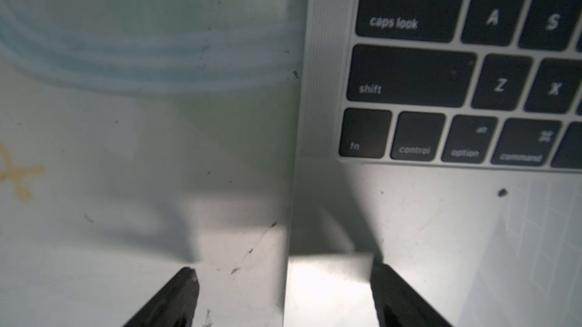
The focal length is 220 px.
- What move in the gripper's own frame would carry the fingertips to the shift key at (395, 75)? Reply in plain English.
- Along the gripper's own axes, the shift key at (395, 75) is offset from the fingertips by 0.035m to the right, 0.075m up and 0.009m forward.
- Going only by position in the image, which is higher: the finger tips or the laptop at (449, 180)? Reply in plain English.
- In the image, the laptop at (449, 180) appears higher than the finger tips.
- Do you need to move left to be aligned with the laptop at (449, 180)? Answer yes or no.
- No
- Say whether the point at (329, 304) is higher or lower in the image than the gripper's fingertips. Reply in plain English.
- The point at (329, 304) is lower in the image.
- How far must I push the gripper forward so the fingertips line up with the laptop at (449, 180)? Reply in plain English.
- The forward distance from the fingertips along the gripper's pointing direction to the laptop at (449, 180) is 0.005m.
